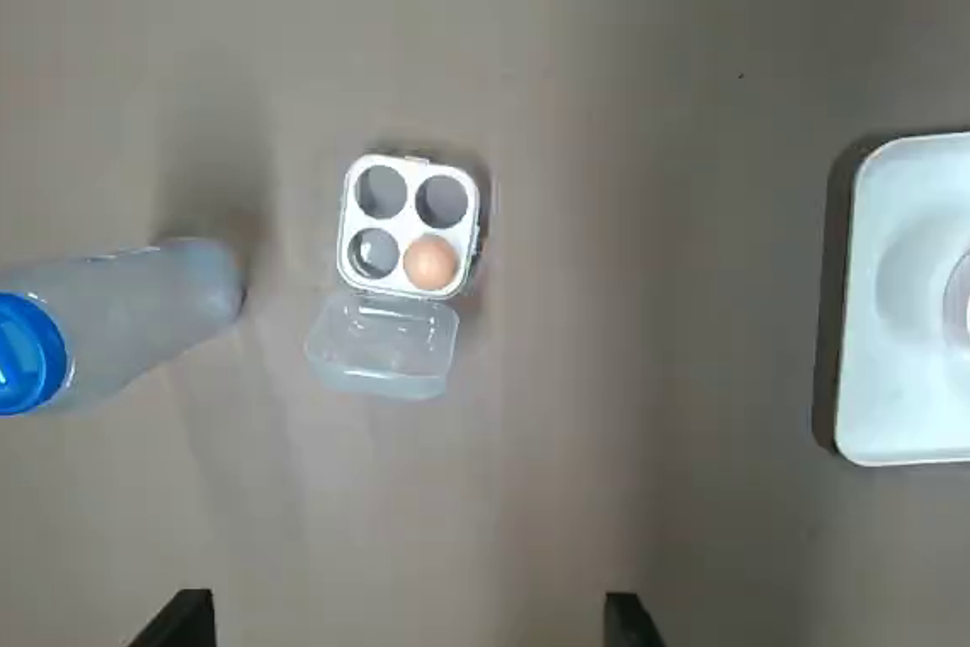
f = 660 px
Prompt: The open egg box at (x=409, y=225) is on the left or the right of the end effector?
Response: Left

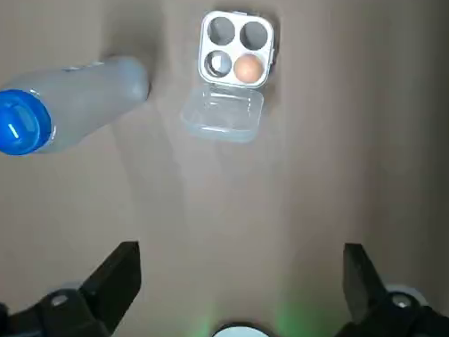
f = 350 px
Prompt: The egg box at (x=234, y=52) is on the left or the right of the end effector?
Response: Left

